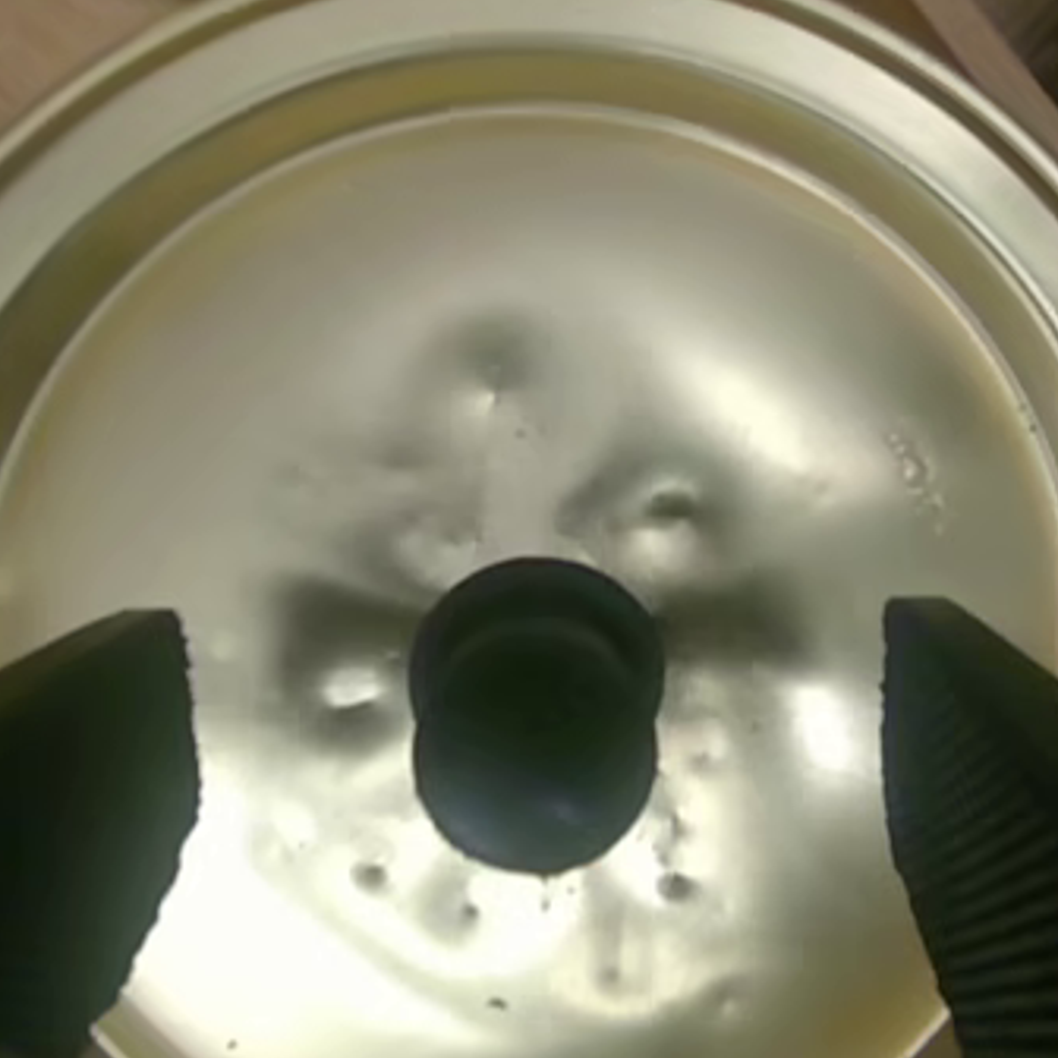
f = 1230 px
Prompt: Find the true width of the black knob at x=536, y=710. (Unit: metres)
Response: 0.023 m.

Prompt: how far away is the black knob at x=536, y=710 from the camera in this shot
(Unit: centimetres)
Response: 11.3 cm.

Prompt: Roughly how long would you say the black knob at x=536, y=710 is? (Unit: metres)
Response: 0.033 m.

